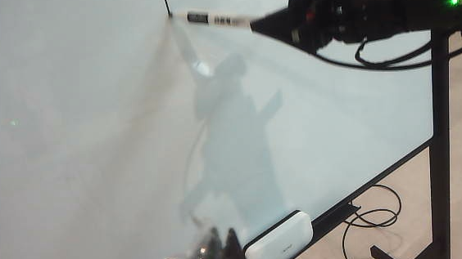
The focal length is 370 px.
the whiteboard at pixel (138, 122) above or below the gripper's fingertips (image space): Above.
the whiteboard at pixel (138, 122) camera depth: 47 centimetres.
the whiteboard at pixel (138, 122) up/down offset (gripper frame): 18 centimetres down.
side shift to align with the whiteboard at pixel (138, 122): 14 centimetres to the left.
